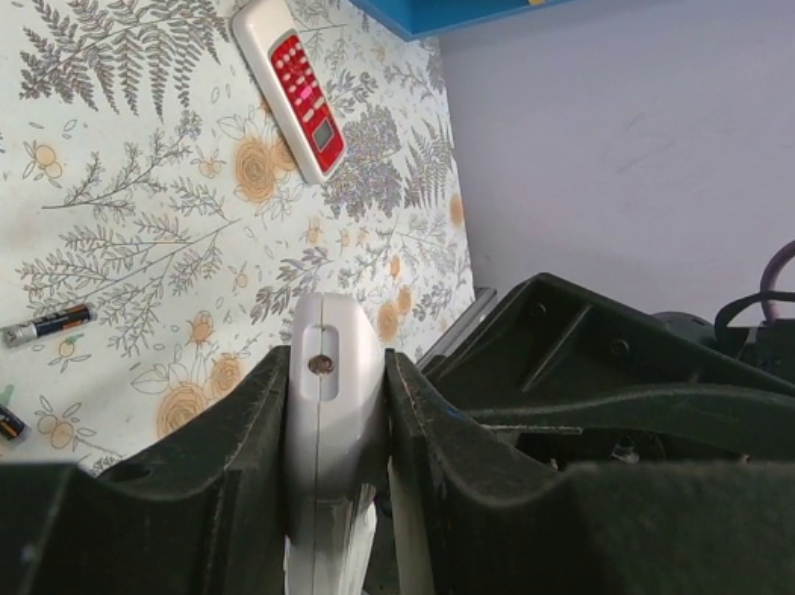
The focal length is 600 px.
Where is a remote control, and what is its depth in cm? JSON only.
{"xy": [271, 46], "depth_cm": 40.0}
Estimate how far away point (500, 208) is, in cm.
76.6
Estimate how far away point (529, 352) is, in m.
0.196
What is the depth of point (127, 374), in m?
0.320
